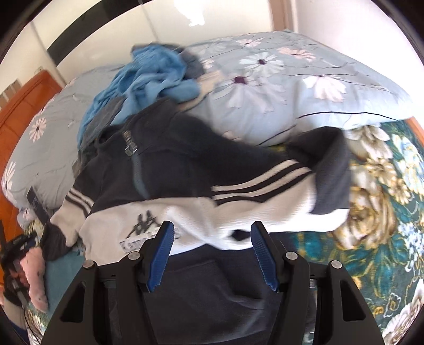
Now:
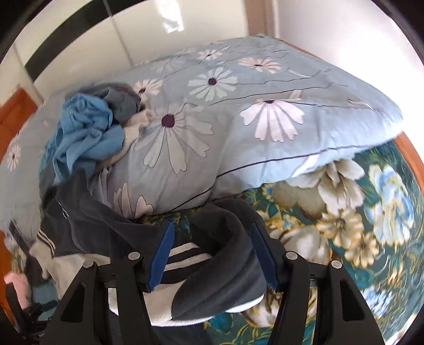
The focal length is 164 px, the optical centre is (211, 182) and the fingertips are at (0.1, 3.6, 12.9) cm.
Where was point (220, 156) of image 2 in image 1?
[297, 105]
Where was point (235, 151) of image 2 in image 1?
[306, 103]
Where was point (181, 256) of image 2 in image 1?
[284, 171]
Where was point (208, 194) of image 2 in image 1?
[291, 132]
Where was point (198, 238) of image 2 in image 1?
[297, 157]
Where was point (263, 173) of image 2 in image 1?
[327, 121]
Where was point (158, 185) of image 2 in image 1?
[247, 122]
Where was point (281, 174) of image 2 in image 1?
[337, 124]
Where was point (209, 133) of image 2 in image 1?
[282, 90]
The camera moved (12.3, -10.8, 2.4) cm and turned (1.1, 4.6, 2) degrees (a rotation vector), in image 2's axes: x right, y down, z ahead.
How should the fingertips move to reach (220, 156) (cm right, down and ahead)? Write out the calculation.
In image 1: (297, 105)
Lens distortion: too large to triangulate
Depth: about 24.6 cm
Right of the camera = (x - centre x) * depth / focal length = (220 - 211) * 24.6 / 164 = 1.4 cm
Down from the camera = (y - centre y) * depth / focal length = (156 - 182) * 24.6 / 164 = -3.9 cm
From the fingertips = (right, down, depth) - fingertips = (1.4, -3.9, 24.6) - (0.1, 3.6, 12.9) = (1.3, -7.5, 11.7) cm
If I closed now, would that point be between the fingertips? no
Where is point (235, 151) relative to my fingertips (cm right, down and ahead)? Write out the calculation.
In image 1: (306, 103)
Lens distortion: too large to triangulate
Depth: about 24.3 cm
Right of the camera: about 3.6 cm
Down from the camera: about -4.8 cm
From the fingertips = (right, down, depth) - fingertips = (3.6, -4.8, 24.3) - (0.1, 3.6, 12.9) = (3.5, -8.4, 11.4) cm
If I closed now, would that point be between the fingertips? no
